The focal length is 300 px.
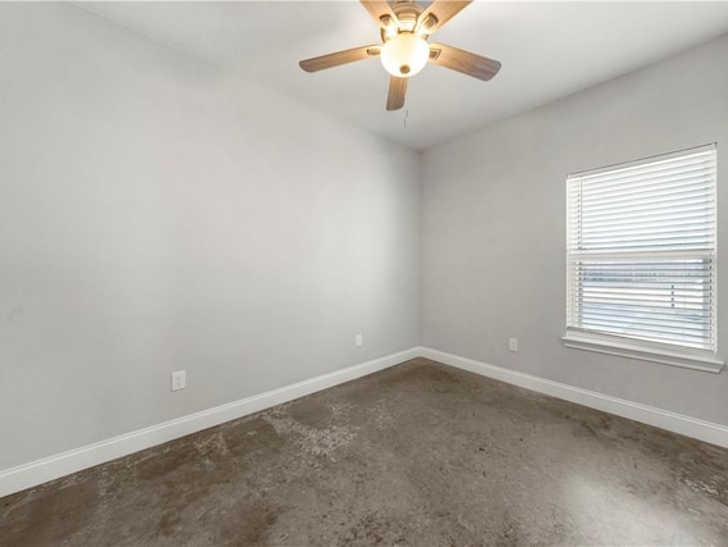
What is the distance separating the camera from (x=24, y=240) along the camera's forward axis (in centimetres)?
164

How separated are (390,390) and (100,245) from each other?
2.33m

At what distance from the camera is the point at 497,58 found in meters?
2.02

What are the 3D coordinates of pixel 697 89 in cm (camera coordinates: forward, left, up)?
(180, -215, 118)

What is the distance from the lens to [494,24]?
1.74m

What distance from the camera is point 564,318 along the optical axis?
2.45 m

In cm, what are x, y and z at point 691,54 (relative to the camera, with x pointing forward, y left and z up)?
(182, -213, 142)

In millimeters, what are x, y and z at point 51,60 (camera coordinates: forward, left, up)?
(1700, 1645, 1125)

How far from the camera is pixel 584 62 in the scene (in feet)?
6.59

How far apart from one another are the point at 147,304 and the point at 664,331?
3443 millimetres

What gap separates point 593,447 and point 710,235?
5.04 feet

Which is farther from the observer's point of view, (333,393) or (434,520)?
(333,393)

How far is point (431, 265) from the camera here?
11.7 feet

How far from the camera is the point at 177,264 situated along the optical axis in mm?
2070

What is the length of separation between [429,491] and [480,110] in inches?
116

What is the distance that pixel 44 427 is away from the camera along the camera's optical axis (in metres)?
1.68

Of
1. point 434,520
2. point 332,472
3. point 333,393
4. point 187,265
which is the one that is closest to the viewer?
point 434,520

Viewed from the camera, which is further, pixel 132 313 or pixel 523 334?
pixel 523 334

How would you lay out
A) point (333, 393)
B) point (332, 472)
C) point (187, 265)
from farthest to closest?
1. point (333, 393)
2. point (187, 265)
3. point (332, 472)

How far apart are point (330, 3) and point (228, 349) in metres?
2.28

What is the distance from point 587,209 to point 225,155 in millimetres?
2852

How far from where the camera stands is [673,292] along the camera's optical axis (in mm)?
1931

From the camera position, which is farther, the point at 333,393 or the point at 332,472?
the point at 333,393
